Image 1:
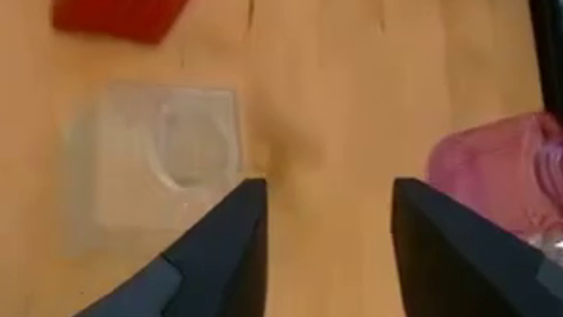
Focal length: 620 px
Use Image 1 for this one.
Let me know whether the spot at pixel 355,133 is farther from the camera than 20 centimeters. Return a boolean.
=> True
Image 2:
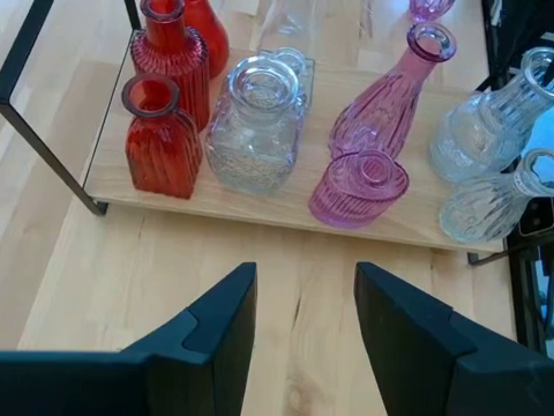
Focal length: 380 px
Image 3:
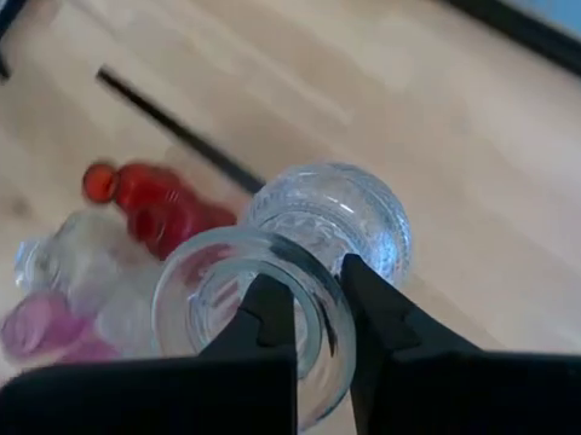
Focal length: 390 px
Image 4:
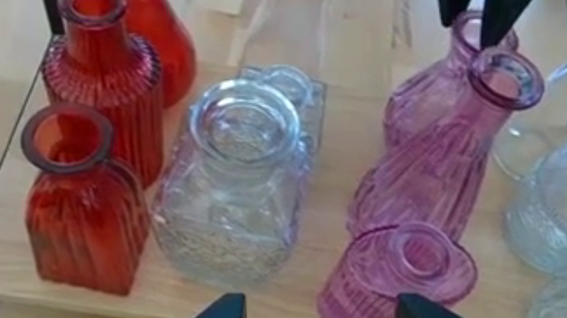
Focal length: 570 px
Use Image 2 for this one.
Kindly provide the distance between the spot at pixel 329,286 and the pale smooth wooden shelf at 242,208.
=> The distance is about 11.9 centimeters.
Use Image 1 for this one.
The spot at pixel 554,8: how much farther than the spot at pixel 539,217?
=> The gap is 14.6 centimeters.
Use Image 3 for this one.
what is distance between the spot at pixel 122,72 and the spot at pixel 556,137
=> Close to 49.5 centimeters.
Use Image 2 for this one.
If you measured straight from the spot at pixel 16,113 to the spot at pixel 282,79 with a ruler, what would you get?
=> Approximately 16.1 centimeters.
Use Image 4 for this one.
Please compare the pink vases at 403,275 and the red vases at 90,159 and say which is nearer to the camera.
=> Looks like the red vases.
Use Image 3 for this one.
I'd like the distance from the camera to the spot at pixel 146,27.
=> About 49.6 centimeters from the camera.
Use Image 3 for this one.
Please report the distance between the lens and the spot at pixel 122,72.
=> The spot at pixel 122,72 sits about 49.6 centimeters away.
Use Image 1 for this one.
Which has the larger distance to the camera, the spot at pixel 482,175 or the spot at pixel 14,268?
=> The farther one is the spot at pixel 482,175.
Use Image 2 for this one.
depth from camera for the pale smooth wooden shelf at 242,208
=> Approximately 34.5 centimeters.
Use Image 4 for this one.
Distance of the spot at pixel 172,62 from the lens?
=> The spot at pixel 172,62 sits about 34.9 centimeters away.
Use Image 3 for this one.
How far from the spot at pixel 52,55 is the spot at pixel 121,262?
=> Around 37.6 centimeters, point to point.
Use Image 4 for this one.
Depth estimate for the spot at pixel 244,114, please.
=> 24.0 centimeters or so.
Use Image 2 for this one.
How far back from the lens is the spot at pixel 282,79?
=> It's roughly 24.7 centimeters from the lens.
